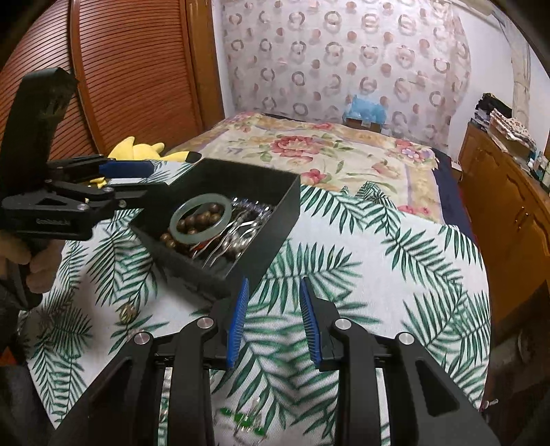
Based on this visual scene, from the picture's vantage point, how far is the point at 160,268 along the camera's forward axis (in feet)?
0.67

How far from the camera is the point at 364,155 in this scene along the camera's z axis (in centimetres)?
92.7

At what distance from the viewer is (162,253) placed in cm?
16.4

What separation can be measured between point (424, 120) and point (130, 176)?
2.03 m

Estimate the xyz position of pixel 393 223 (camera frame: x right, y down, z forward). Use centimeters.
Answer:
(14.2, -1.0, 22.4)

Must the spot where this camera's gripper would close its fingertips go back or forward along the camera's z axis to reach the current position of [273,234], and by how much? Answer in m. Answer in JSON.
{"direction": "forward", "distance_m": 0.051}

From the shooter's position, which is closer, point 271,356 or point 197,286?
point 271,356

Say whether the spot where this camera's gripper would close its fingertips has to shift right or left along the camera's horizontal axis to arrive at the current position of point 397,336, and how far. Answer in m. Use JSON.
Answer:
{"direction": "right", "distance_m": 0.047}

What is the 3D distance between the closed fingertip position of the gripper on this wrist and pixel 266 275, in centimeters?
6.5

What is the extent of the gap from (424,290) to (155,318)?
0.26m

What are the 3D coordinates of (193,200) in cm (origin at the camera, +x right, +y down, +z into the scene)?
(-9.5, -3.7, 23.7)

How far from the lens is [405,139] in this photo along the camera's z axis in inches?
58.82

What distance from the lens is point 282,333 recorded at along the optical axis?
6.12 inches

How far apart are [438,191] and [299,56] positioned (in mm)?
1621

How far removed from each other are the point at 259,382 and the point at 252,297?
7.5cm

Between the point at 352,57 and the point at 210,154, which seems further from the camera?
the point at 352,57

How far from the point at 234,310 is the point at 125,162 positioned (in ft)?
0.60

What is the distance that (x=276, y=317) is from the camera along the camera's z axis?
6.51 inches

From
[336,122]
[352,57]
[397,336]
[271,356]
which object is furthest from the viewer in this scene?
[336,122]

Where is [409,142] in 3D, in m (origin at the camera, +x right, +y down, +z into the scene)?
(0.825, -0.544, 1.017)

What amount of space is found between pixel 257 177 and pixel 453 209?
34.46 inches

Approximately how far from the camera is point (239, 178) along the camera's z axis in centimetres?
23.5

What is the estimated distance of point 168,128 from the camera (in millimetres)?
1013

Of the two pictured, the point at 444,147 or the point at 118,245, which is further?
the point at 444,147

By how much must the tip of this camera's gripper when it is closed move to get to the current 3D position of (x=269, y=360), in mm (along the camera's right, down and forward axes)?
(-5, 62, 12)

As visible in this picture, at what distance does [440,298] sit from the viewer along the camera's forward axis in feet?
0.50

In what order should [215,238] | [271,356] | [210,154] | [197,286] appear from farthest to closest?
[210,154], [215,238], [197,286], [271,356]
